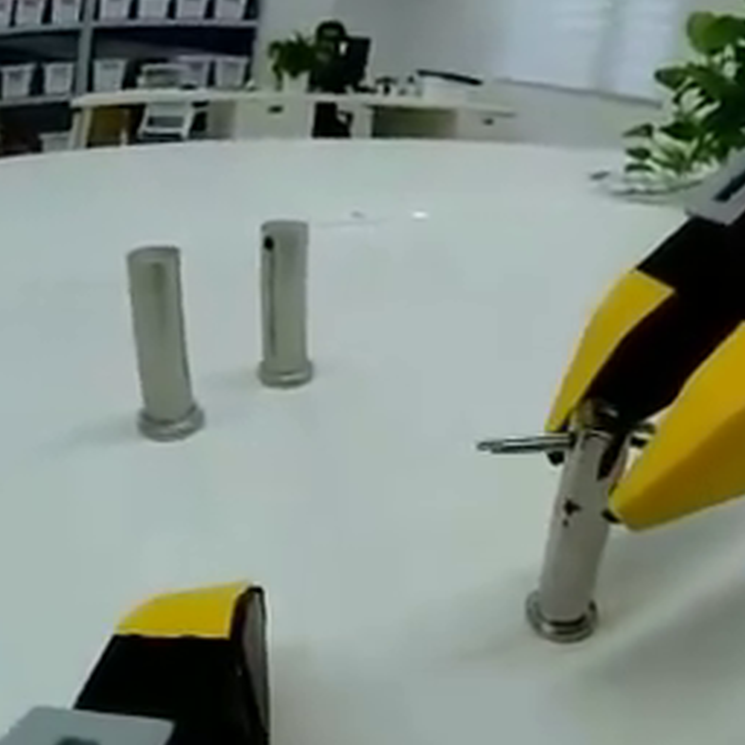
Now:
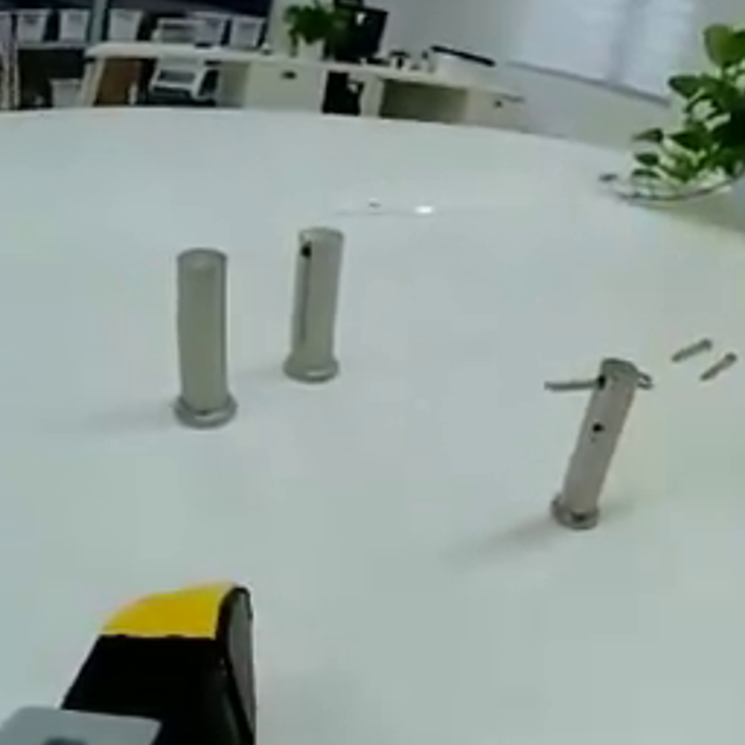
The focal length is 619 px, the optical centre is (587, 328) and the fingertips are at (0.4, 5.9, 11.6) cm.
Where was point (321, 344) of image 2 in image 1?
[293, 347]
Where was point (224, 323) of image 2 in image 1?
[182, 324]
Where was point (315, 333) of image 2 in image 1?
[286, 335]
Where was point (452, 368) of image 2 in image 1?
[435, 365]
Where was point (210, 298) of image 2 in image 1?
[164, 297]
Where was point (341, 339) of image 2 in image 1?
[314, 342]
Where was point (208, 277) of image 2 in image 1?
[158, 275]
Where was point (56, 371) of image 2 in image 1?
[23, 392]
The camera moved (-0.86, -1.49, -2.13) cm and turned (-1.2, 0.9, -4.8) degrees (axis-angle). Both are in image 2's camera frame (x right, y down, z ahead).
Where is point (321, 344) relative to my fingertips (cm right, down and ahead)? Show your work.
Same point in image 1: (293, 347)
Lens distortion: too large to triangulate
Depth ~ 25.2 cm
Right of the camera ~ -11.6 cm
Down from the camera ~ 0.7 cm
Offset = (right, down, depth) - fingertips = (-11.6, 0.7, 25.2) - (0.4, 5.9, 11.6) = (-12.0, -5.2, 13.6) cm
Between the fingers? no
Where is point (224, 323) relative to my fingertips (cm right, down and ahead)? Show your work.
Same point in image 1: (182, 324)
Lens distortion: too large to triangulate
Depth ~ 20.2 cm
Right of the camera ~ -13.5 cm
Down from the camera ~ -0.2 cm
Offset = (right, down, depth) - fingertips = (-13.5, -0.2, 20.2) - (0.4, 5.9, 11.6) = (-13.9, -6.1, 8.6) cm
Between the fingers? no
